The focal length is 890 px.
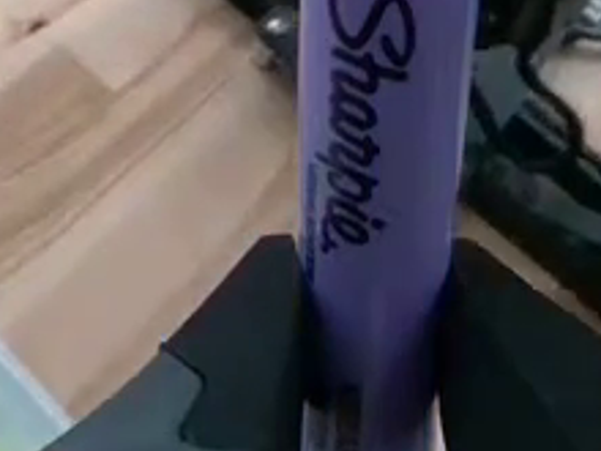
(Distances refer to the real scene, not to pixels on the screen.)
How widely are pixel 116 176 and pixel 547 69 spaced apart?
0.268 meters

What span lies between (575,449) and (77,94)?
1.158 feet

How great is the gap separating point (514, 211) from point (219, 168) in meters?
0.150

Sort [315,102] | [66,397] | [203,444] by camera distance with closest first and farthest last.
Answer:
1. [203,444]
2. [315,102]
3. [66,397]

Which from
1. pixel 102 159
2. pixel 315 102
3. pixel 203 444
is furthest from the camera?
pixel 102 159

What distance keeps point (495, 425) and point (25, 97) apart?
335 mm

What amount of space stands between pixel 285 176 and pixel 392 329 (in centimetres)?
32.4

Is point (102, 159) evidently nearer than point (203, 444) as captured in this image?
No

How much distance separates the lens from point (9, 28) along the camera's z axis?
0.388 m

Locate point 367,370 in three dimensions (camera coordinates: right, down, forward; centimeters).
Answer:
(0.7, 1.5, 9.3)

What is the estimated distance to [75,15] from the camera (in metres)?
0.405

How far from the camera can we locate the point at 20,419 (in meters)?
0.264

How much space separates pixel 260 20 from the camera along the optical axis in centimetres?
44.4

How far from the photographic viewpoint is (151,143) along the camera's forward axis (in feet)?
1.286

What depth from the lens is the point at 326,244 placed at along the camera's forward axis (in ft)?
0.293

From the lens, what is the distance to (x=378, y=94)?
3.17 inches

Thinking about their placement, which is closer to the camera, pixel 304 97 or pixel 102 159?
pixel 304 97

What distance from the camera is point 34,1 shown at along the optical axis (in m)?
0.400

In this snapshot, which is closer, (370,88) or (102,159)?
(370,88)

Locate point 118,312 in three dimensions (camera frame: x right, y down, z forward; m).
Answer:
(-0.071, 0.034, 0.353)

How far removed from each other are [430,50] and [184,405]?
0.038m

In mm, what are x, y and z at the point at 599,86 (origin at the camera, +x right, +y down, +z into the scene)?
(179, -84, 523)

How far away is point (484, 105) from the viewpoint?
1.423 feet
